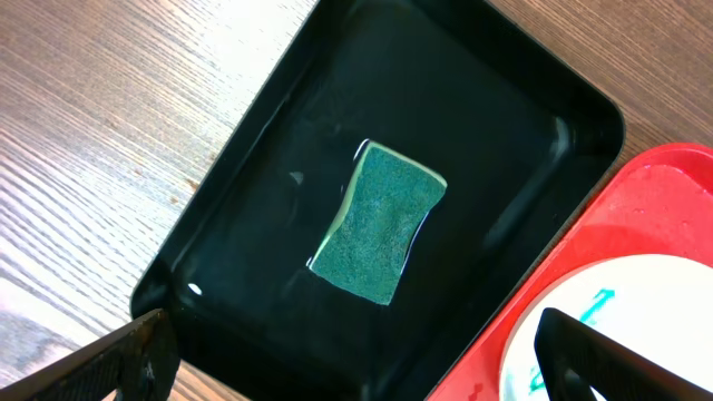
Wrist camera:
### From the tips of the fingers, how far forward along the approach axis is the red tray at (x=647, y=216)?
A: 150 millimeters
B: 260 millimeters
A

### Along the viewing direction, how far away is the green sponge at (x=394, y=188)?
A: 216 millimeters
B: 989 millimeters
C: 462 millimeters
A

### left or right to line up w/ the green sponge?
A: left
B: right
B

### How far apart sideways are the gripper tips and the red tray, and in what direction?
A: 204 millimeters to the left
B: 204 millimeters to the right
B

